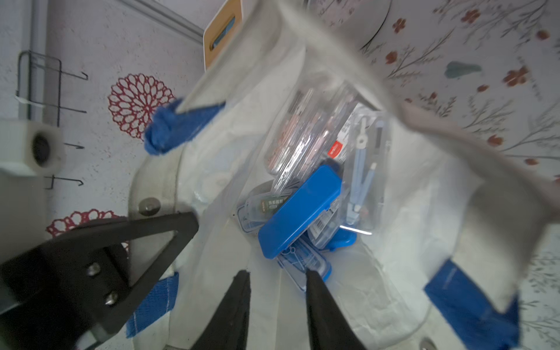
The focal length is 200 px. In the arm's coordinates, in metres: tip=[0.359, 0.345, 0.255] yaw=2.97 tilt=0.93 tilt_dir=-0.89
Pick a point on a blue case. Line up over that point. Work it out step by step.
Blue case: at (299, 212)
Going straight down, the gripper lands at: (404, 226)
Gap right in the image: about -0.110 m
Gap up in the image: about 0.015 m
Image right, in the arm's axes = (cos(yaw), sin(yaw)) = (cos(2.97), sin(2.97)) = (-0.985, 0.171)
Image up, in the arm's axes = (-sin(yaw), cos(yaw)) = (-0.171, -0.985)
Move = gap right * image right + gap up * image up = -0.110 * (-0.985, 0.171) + 0.015 * (-0.171, -0.985) = (0.106, -0.034) m
Goal = tip + move = (0.359, 0.345) + (0.106, -0.034) = (0.465, 0.311) m
Distance to move = sqrt(0.106^2 + (-0.034)^2) = 0.111 m
Already lined up (within 0.02 m)? 0.111 >= 0.02, so no
